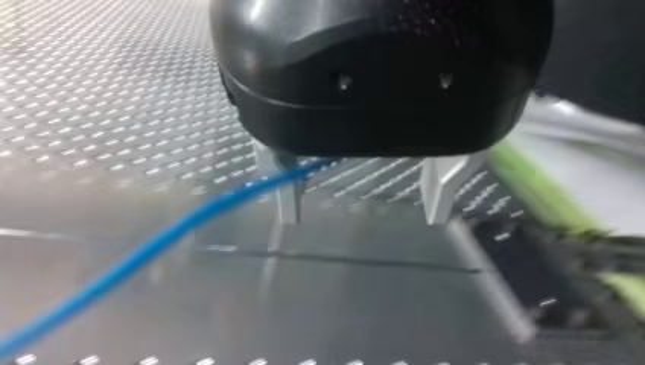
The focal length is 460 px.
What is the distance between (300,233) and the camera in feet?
0.859

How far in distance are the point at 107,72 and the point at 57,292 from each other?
271 millimetres

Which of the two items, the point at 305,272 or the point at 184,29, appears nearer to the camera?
the point at 305,272

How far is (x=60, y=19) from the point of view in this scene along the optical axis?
50.3 cm

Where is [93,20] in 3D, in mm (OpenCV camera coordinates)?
(-265, -200, 525)

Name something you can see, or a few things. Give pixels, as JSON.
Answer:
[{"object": "blue cable", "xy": [152, 251]}]

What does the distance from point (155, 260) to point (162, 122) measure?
0.512 ft

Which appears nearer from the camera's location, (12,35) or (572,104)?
(12,35)

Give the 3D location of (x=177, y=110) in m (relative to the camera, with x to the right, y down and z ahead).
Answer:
(-0.119, -0.069, 0.367)

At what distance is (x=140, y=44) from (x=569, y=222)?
44.2cm

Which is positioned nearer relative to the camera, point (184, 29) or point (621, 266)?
point (621, 266)

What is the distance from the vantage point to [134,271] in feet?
0.681

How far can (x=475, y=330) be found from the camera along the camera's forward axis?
0.748ft

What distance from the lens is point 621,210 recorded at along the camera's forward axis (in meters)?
0.402

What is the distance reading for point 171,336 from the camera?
0.599ft

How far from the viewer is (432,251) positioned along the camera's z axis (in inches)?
10.93

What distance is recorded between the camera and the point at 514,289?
25.7cm

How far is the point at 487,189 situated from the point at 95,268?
29.0 centimetres
